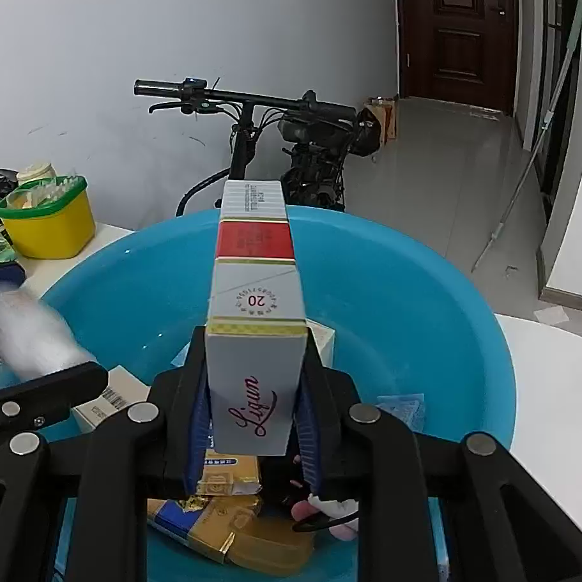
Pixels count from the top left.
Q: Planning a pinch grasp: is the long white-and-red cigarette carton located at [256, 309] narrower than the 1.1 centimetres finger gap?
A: no
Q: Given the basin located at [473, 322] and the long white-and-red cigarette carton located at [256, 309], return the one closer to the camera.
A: the long white-and-red cigarette carton
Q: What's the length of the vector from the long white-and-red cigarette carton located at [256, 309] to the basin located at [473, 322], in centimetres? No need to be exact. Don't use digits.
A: twenty-one centimetres
